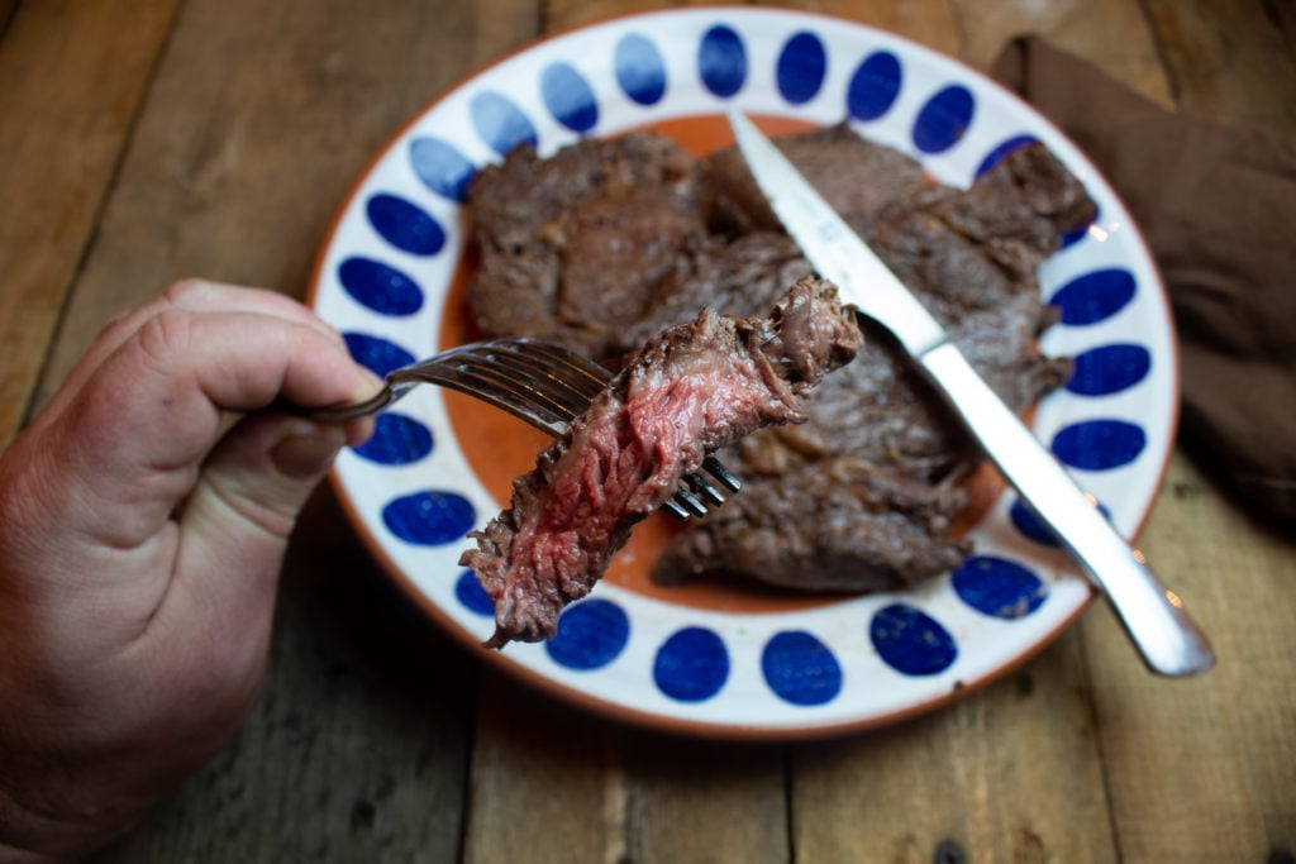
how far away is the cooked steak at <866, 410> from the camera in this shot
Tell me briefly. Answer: The cooked steak at <866, 410> appears at a camera distance of 44.9 cm.
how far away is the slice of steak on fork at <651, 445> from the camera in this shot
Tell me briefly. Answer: The slice of steak on fork at <651, 445> appears at a camera distance of 29.6 cm.
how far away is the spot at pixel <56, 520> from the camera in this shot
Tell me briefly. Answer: The spot at pixel <56, 520> appears at a camera distance of 34.3 cm.
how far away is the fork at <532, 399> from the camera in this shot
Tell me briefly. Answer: The fork at <532, 399> appears at a camera distance of 33.1 cm.
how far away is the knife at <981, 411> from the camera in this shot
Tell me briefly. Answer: The knife at <981, 411> appears at a camera distance of 42.3 cm.
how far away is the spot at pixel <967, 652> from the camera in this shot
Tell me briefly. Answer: The spot at pixel <967, 652> appears at a camera distance of 41.9 cm.
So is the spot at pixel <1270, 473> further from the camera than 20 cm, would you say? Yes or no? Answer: yes
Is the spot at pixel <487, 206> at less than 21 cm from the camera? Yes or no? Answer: no
